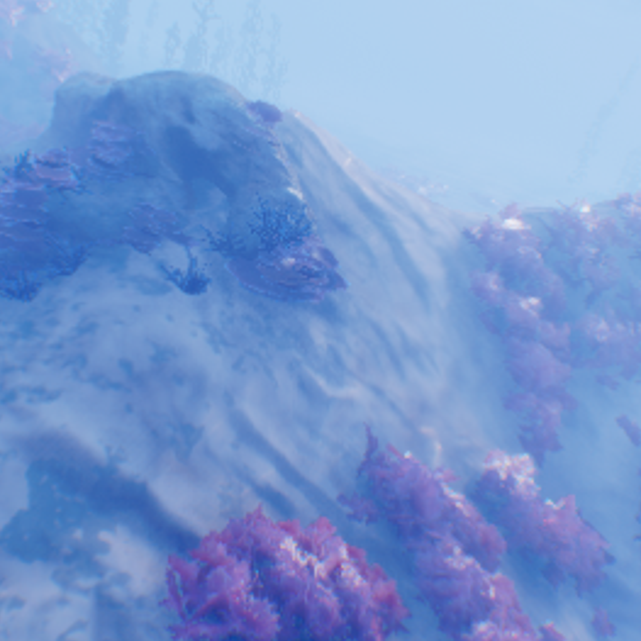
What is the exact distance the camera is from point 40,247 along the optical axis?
10989mm

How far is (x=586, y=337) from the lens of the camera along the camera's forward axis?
47.4ft

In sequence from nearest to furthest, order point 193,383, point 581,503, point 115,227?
point 193,383 < point 115,227 < point 581,503

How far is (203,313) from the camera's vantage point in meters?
10.5

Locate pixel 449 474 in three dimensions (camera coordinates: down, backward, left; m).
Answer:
(1.92, -10.73, -1.67)

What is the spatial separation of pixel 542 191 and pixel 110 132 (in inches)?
1510

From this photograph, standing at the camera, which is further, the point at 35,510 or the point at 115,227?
the point at 115,227

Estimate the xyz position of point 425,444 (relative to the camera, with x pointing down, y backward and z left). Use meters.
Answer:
(1.61, -11.13, -1.41)

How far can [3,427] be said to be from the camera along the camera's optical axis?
28.9 feet

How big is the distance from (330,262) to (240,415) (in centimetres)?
278

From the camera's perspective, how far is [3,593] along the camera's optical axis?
758cm

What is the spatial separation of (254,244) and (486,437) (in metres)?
4.64

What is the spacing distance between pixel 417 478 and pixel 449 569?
1084 mm

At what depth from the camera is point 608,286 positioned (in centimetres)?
1534

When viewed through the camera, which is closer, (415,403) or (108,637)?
(108,637)

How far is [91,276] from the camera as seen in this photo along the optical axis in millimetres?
10651

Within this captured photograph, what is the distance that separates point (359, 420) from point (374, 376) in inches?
33.8

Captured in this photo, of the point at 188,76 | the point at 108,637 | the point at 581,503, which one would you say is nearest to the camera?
the point at 108,637

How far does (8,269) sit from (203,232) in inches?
110

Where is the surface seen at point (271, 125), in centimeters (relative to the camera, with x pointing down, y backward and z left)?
(-340, -1302, 86)

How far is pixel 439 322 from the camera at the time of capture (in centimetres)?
1297

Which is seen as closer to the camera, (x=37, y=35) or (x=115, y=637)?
(x=115, y=637)

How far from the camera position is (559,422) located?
13.1 m
